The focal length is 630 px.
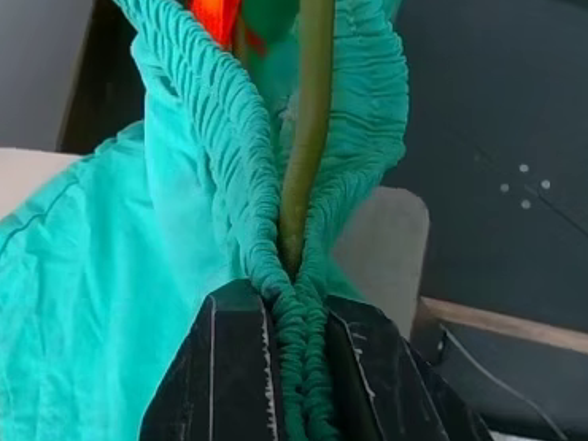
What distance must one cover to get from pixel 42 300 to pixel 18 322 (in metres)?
0.019

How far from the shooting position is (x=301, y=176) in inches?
3.88

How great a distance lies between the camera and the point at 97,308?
0.328 metres

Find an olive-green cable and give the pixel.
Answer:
(313, 67)

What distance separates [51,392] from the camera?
32.3 centimetres

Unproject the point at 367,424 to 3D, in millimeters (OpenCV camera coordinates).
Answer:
(8, 21, 64)

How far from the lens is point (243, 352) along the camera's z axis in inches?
2.75

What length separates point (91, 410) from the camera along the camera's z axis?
312mm

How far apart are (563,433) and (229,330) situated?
3.596ft

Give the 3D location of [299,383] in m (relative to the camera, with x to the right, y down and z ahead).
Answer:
(0.001, 0.020, 0.075)

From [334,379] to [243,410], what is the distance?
1.5cm

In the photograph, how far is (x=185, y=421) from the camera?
63 millimetres

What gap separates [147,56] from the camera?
13.1cm

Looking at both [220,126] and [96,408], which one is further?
[96,408]

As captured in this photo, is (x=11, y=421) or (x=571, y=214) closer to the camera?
(x=11, y=421)

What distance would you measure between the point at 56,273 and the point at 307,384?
0.300 m

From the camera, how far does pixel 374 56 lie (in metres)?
0.127

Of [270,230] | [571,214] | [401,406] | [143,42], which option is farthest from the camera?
[571,214]
